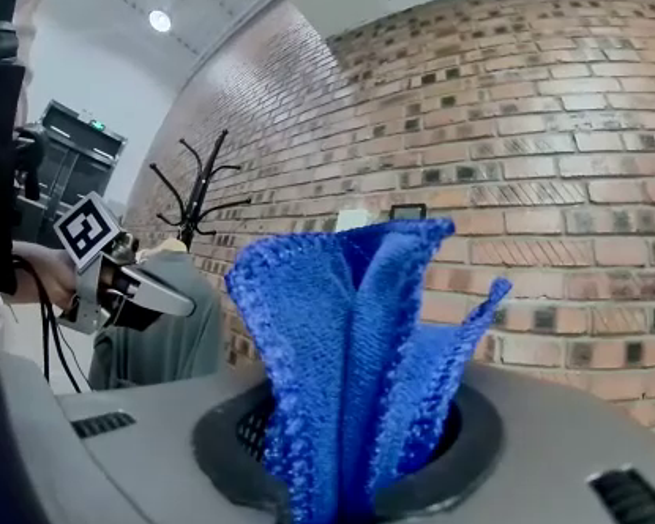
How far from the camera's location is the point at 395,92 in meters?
0.62

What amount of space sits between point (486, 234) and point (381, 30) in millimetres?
997

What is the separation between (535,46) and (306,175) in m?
0.84

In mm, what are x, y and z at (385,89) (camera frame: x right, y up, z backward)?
(182, 570, -643)

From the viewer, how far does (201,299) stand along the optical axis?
65.5 cm

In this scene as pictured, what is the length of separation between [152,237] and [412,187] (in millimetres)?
2251

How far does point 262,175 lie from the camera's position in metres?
0.96

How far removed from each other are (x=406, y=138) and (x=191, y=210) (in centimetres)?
78.2

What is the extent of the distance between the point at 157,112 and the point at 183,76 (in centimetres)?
98.2

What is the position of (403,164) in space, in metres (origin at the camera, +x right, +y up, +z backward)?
(0.195, 0.252, -0.563)

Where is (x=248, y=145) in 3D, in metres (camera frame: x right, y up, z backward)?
(-0.419, 0.581, -1.116)

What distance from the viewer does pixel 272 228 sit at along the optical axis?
84.0cm

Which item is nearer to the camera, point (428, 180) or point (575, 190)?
point (575, 190)

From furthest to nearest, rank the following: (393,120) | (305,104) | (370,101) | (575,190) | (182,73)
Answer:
(182,73) → (305,104) → (370,101) → (393,120) → (575,190)

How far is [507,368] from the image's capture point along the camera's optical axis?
0.36 metres

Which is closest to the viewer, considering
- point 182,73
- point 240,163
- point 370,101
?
point 370,101

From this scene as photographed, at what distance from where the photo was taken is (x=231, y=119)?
139.8 cm

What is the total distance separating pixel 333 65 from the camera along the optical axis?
849 millimetres

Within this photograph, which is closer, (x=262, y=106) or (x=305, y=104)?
(x=305, y=104)

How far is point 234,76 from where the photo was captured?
5.682 ft

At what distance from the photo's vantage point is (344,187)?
67.1 cm

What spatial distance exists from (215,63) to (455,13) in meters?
3.64

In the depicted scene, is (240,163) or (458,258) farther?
(240,163)
